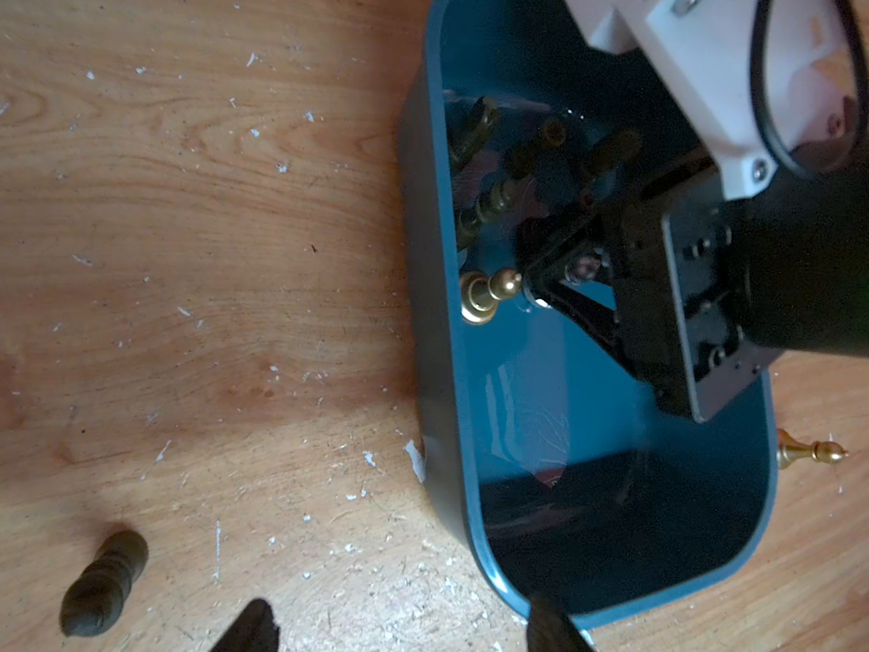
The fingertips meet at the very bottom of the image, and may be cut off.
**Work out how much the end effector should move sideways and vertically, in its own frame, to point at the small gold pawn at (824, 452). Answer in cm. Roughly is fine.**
right 26, down 8

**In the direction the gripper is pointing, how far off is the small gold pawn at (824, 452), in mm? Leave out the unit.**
160

